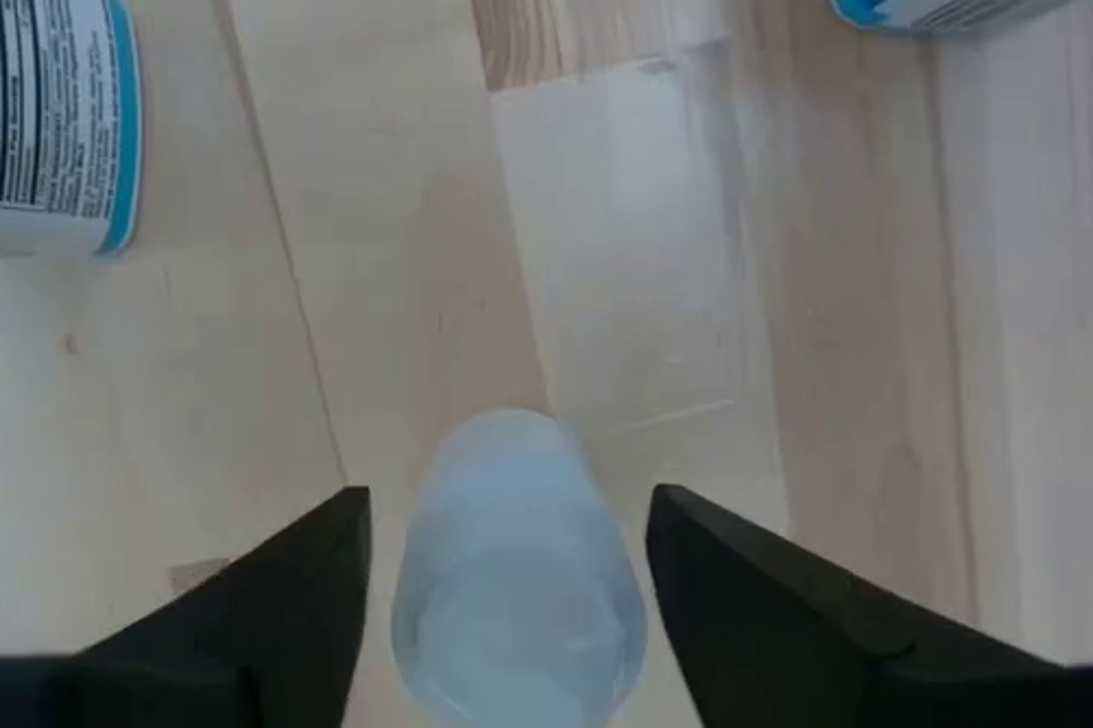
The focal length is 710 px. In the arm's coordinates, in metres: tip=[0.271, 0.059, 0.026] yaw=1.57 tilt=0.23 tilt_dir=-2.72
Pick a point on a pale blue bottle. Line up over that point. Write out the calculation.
Pale blue bottle: at (518, 572)
Spot straight below the gripper: (515, 517)
Offset right in the picture: about 0.000 m
Offset up in the picture: about 0.001 m
Picture right, in the arm's axes = (cos(yaw), sin(yaw)) = (cos(1.57), sin(1.57)) = (0.001, 1.000)
Picture up, in the arm's axes = (-sin(yaw), cos(yaw)) = (-1.000, 0.001)
Move = offset right * picture right + offset up * picture up = 0.000 * (0.001, 1.000) + 0.001 * (-1.000, 0.001) = (-0.001, 0.000) m
Target = tip + move = (0.271, 0.059) + (-0.001, 0.000) = (0.270, 0.059) m
Distance to move = sqrt((-0.001)^2 + 0.000^2) = 0.001 m
Lined up before the move (within 0.02 m)? 0.001 < 0.02, so yes
